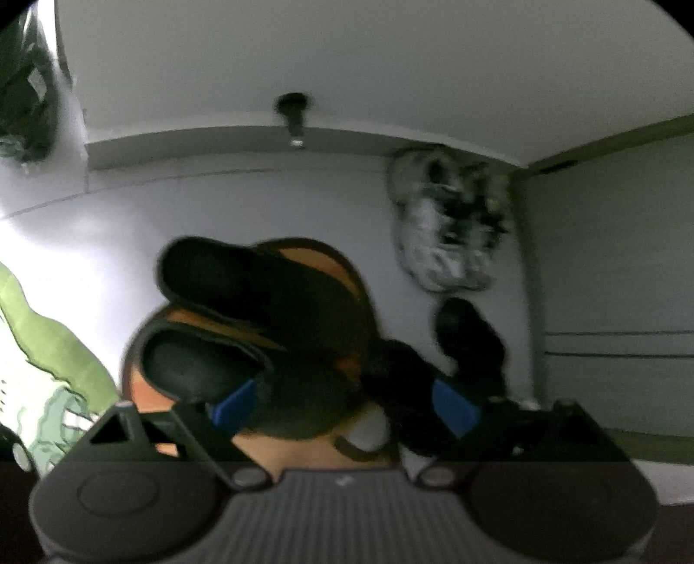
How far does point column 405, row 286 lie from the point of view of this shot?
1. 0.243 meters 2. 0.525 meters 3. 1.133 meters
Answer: 2
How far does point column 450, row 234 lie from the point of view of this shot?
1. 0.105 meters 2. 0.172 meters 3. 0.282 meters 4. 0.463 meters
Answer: 4
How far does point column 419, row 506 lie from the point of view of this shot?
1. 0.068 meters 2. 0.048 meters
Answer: 2
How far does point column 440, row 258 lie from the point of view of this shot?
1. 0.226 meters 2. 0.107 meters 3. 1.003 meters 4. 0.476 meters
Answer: 4
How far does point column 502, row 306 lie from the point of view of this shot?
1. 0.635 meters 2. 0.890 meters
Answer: 1
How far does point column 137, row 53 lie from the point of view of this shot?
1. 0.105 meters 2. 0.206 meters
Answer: 2
